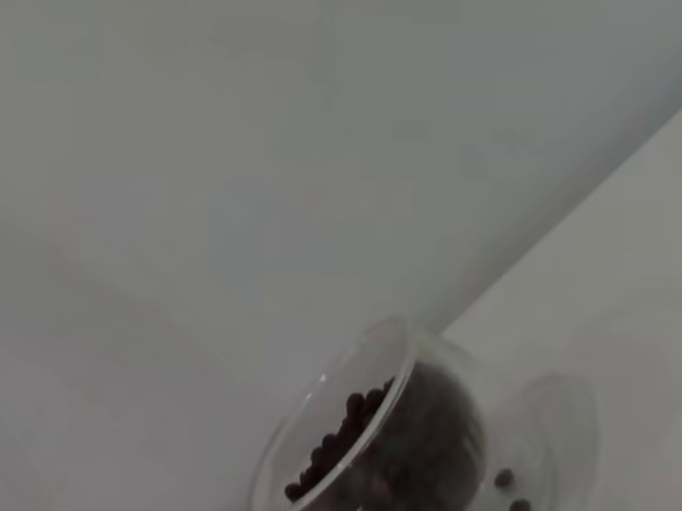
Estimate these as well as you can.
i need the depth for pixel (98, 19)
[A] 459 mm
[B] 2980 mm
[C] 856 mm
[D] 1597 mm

[A] 459 mm

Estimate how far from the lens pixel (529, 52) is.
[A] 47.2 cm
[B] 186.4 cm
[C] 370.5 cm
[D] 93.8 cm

[A] 47.2 cm

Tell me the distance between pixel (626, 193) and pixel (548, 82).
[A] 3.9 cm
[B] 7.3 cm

[B] 7.3 cm

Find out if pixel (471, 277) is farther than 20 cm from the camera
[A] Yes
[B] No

[A] Yes

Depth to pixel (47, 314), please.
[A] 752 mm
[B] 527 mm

[B] 527 mm

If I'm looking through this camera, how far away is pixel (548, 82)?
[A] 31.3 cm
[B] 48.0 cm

[B] 48.0 cm

